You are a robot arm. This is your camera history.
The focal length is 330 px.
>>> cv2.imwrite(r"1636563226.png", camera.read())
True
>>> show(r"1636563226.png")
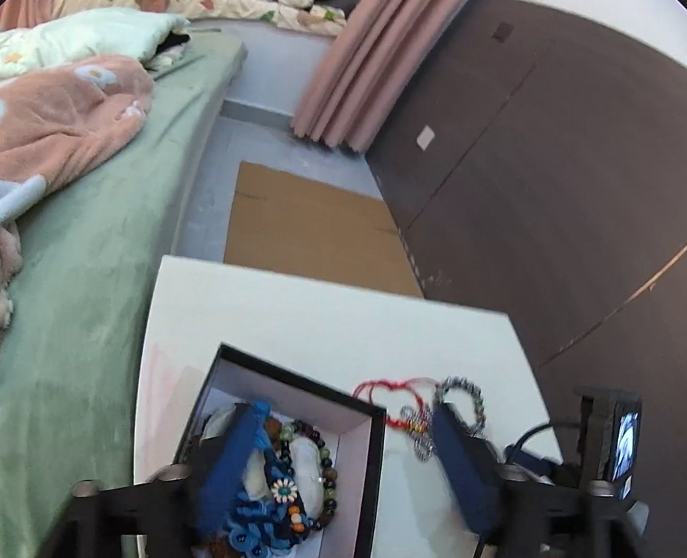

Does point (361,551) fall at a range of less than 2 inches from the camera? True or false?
False.
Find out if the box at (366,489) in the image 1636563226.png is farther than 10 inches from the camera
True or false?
False.
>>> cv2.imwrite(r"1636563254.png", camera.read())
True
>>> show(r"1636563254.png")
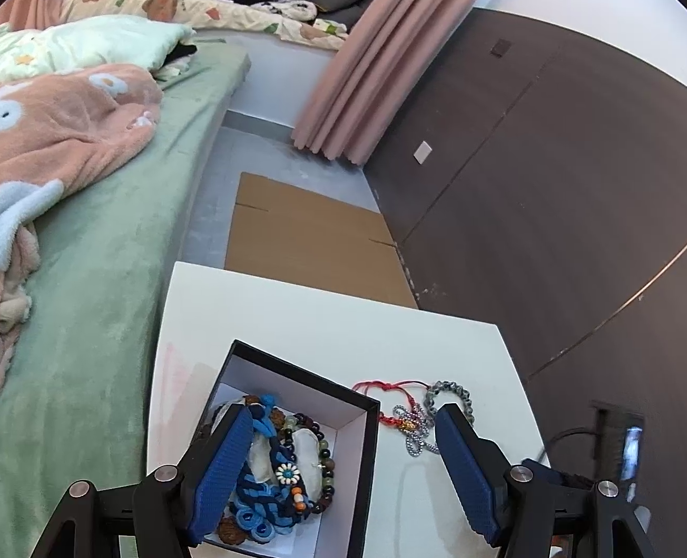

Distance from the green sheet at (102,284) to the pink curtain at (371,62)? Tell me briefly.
About 58.0 inches, straight-line.
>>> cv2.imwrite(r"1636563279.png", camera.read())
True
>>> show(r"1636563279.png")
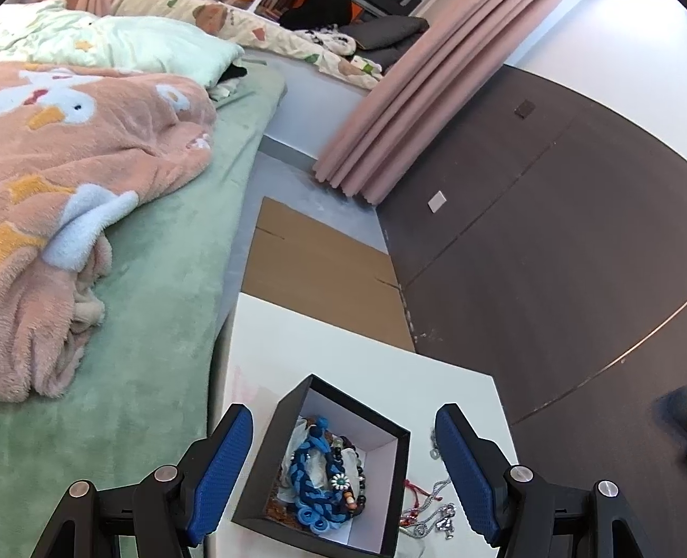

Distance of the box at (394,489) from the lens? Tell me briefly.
Its depth is about 8.3 inches.
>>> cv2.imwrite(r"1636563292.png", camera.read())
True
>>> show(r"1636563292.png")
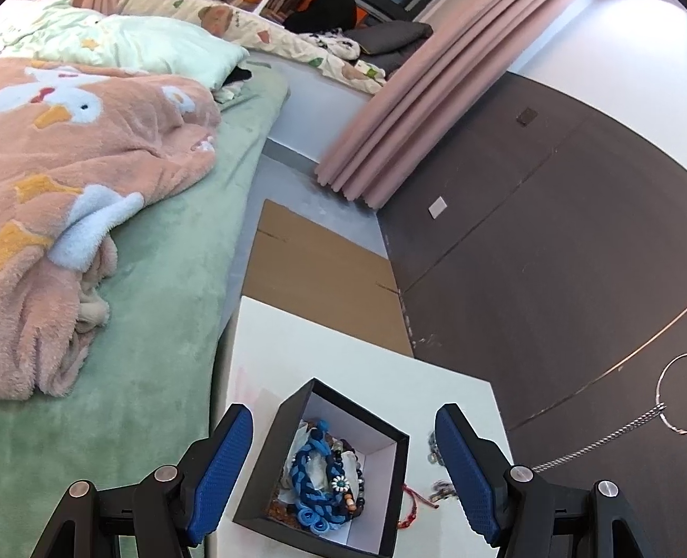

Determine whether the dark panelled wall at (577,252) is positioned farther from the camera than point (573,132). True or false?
False.
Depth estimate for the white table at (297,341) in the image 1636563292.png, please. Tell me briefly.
13.1 inches or so.
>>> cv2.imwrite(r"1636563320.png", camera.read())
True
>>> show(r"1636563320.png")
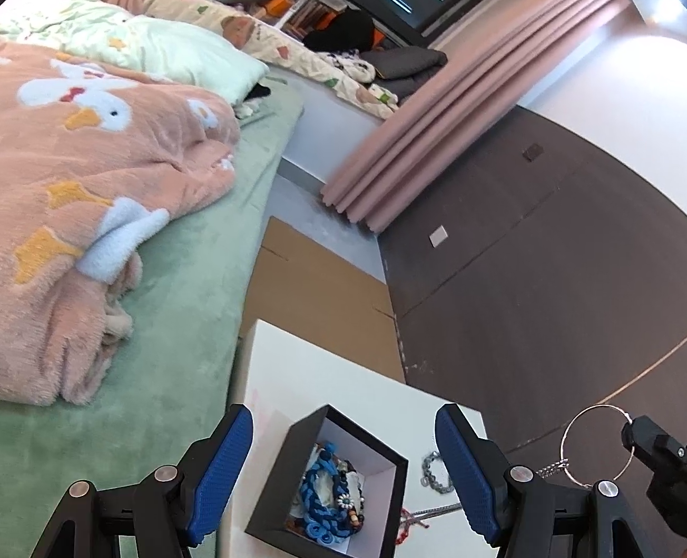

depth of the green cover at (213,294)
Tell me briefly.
13.0 inches.
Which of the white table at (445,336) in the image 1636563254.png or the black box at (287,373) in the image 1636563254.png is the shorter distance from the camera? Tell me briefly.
It looks like the black box is nearer.
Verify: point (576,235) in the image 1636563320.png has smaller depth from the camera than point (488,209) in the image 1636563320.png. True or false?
True.
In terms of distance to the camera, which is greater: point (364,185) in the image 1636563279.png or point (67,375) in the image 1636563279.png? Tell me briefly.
Point (364,185) in the image 1636563279.png, it's more distant.
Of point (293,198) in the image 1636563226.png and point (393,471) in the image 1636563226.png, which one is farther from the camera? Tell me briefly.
Point (293,198) in the image 1636563226.png.
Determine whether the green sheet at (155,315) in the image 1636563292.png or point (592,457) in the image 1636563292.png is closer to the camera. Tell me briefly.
The green sheet at (155,315) in the image 1636563292.png is nearer.
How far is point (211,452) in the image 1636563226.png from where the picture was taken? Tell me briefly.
I'd say 3.0 inches.
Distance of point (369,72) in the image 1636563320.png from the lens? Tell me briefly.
About 59.4 inches.
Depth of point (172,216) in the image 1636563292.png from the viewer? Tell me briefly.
Close to 13.7 inches.
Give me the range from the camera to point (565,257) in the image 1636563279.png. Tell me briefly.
About 31.3 inches from the camera.
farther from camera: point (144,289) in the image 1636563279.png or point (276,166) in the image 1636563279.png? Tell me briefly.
That's point (276,166) in the image 1636563279.png.
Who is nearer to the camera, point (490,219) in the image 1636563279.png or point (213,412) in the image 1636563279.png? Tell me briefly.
Looks like point (213,412) in the image 1636563279.png.
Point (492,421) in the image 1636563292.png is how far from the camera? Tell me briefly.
17.4 inches.
